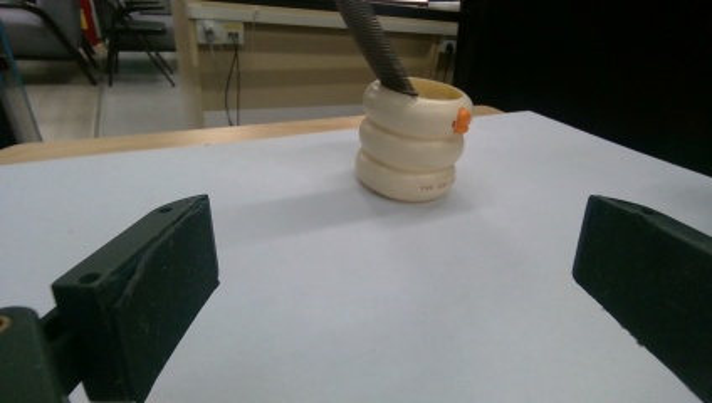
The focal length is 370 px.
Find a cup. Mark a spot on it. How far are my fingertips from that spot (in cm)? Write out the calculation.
Where the fingertips would meet: pixel (386, 225), depth: about 11.4 cm
Cup: pixel (412, 138), depth: about 31.9 cm
Ahead = object depth - fingertip depth = 31.9 - 11.4 = 20.5 cm
Right of the fingertips: about 4.0 cm
Down from the fingertips: about -6.3 cm
Distance = sqrt(ahead^2 + right^2 + down^2) = sqrt(20.5^2 + 4.0^2 + (-6.3)^2) = 21.8 cm
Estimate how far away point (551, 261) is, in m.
0.298
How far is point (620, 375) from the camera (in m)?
0.210
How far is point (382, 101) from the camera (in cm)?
31.6
